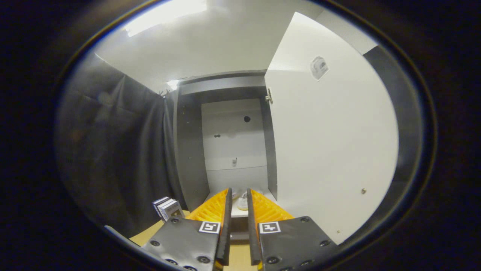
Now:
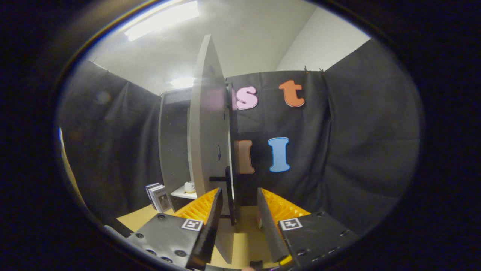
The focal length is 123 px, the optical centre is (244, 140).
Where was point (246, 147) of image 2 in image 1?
hidden
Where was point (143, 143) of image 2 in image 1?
[143, 149]
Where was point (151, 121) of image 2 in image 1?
[151, 123]
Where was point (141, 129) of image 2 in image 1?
[140, 132]
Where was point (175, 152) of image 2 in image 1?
[194, 159]
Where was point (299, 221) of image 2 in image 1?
on the gripper
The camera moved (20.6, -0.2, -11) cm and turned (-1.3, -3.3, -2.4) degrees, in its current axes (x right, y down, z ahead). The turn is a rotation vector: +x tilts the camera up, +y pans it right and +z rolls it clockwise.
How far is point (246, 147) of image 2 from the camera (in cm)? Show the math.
Match in image 1: hidden, so can't triangulate
Estimated depth: about 99.3 cm
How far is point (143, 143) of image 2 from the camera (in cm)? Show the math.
Match in image 1: (143, 149)
Lens distortion: too large to triangulate
Estimated depth: about 87.4 cm
